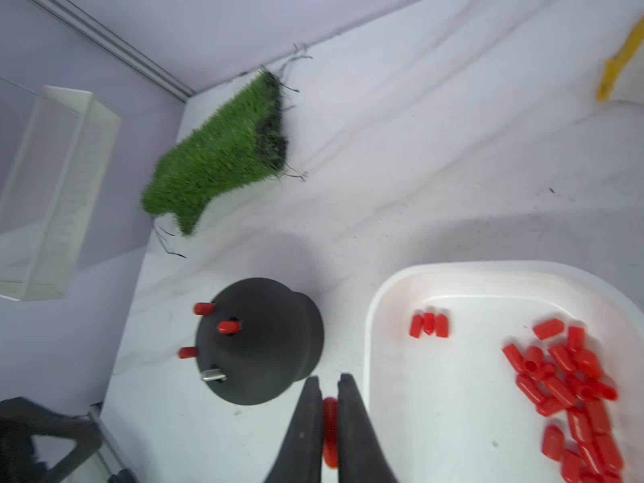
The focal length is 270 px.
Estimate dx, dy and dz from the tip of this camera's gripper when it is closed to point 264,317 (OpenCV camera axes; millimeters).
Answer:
(-56, 17, 159)

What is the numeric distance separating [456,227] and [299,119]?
286 millimetres

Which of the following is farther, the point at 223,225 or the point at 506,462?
the point at 223,225

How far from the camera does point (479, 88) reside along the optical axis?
27.4cm

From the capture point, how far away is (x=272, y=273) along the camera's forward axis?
389mm

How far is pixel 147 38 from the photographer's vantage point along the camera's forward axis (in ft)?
1.829

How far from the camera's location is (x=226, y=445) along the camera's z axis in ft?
1.223

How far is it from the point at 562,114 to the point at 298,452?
0.309 m

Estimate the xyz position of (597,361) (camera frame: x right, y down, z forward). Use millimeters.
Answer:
(183, 74, 178)

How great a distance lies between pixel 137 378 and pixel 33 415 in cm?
42.3

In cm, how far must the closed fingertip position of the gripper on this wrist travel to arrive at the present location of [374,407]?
14.2

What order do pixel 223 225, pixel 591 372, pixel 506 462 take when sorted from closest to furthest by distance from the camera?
pixel 591 372 → pixel 506 462 → pixel 223 225

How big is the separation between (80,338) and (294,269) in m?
0.563

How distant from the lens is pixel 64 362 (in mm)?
586

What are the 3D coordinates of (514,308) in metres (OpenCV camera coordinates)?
(0.157, 0.051, 0.219)

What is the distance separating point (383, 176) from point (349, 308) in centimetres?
14.9

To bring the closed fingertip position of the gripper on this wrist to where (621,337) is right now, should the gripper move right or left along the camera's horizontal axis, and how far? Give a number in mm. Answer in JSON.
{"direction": "right", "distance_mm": 171}

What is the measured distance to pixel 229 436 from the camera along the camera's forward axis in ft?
1.222

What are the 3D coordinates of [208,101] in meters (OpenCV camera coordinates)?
(-0.262, -0.302, 0.624)

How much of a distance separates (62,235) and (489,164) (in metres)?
0.615

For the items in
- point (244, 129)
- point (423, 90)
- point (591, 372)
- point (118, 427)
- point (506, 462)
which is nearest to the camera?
point (591, 372)

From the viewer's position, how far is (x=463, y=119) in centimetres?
27.8

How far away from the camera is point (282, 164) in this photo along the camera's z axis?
41.8 centimetres

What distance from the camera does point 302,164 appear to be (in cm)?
39.9

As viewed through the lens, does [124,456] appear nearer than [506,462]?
No

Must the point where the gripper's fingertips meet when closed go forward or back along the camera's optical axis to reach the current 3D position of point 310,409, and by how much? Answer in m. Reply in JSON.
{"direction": "back", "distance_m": 0.019}

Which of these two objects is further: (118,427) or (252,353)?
(118,427)
